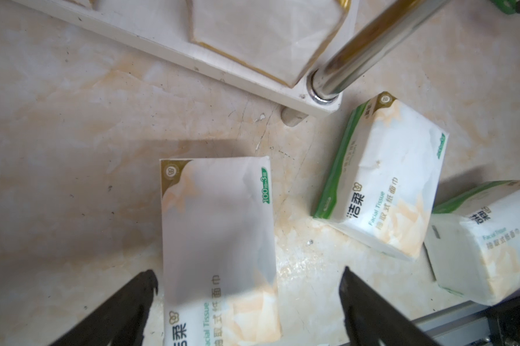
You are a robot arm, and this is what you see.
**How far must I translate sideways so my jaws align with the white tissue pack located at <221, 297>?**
1.6 centimeters left

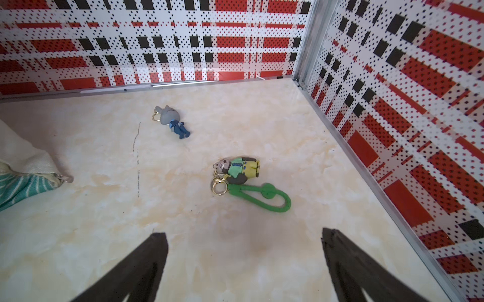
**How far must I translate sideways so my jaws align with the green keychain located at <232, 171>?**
1.8 centimeters left

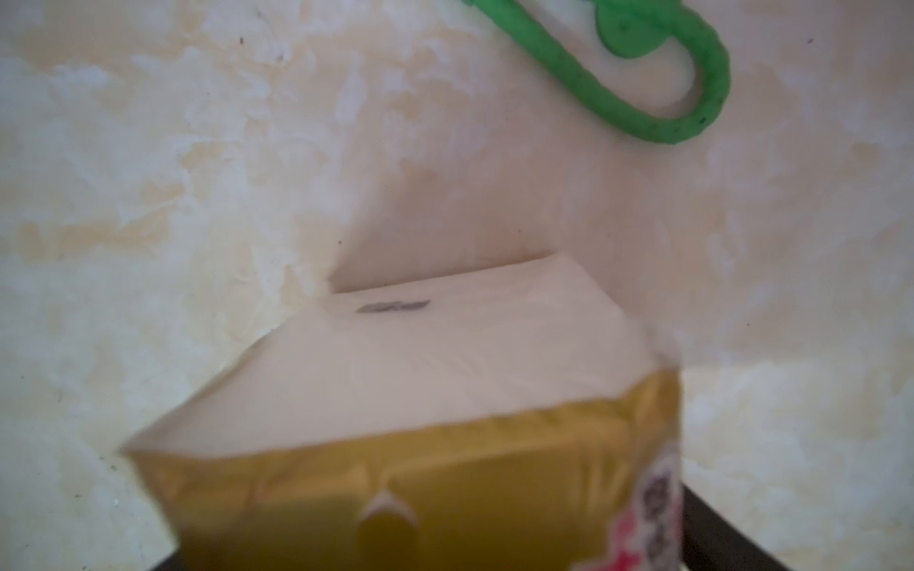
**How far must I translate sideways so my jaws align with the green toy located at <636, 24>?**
4.8 centimeters right

